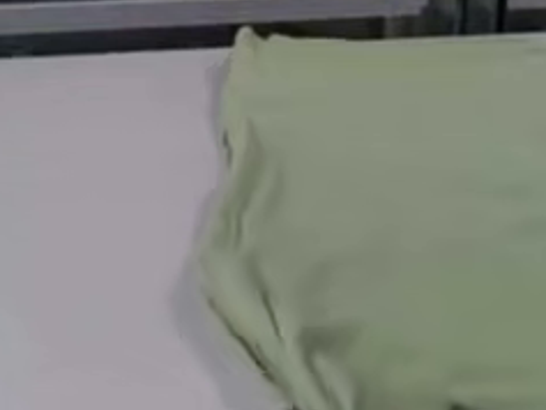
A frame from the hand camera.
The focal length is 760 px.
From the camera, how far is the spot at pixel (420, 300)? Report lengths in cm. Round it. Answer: 30cm
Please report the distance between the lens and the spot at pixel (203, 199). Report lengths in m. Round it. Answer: 0.39m
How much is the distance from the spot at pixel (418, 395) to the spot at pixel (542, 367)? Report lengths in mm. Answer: 49mm
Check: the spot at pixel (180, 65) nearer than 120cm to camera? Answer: yes
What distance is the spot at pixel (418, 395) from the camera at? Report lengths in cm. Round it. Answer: 25cm
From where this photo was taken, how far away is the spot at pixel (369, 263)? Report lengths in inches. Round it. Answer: 13in
